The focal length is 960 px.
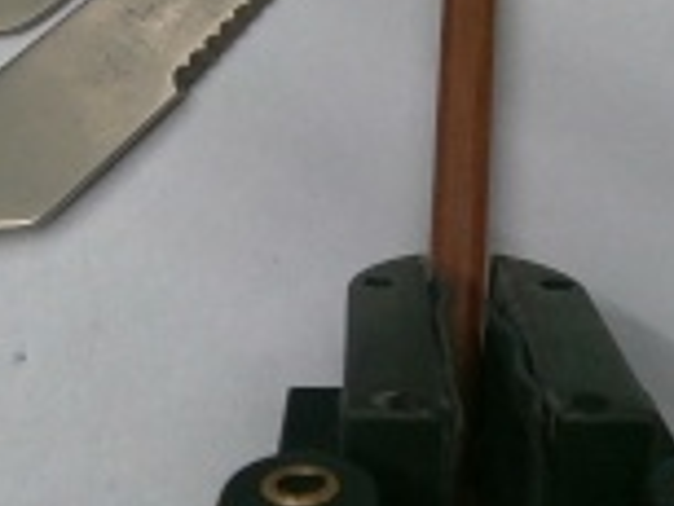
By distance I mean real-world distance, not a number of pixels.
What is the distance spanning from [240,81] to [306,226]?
0.076ft

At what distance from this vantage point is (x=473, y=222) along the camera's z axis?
11.1 cm

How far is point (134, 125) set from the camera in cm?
12.3

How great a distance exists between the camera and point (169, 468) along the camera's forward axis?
0.356 ft

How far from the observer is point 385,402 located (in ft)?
0.244

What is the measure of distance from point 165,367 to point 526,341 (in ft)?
0.158

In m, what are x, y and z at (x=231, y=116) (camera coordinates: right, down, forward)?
(-0.014, -0.018, 0.125)

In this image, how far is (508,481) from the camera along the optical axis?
81mm

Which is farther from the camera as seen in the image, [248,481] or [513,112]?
[513,112]

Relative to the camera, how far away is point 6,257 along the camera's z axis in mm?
121

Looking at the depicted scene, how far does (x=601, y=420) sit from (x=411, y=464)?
0.015 m

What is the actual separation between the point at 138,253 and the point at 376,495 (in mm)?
60

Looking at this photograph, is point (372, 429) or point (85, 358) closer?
point (372, 429)

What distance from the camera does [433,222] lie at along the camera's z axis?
110 millimetres

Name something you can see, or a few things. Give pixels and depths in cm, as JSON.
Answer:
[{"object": "chopstick", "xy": [464, 24], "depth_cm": 12.5}, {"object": "knife", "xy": [94, 94], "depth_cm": 12.6}]

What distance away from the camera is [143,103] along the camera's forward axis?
0.125 m

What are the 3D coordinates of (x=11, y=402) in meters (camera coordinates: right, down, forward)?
(-0.038, 0.018, 0.113)
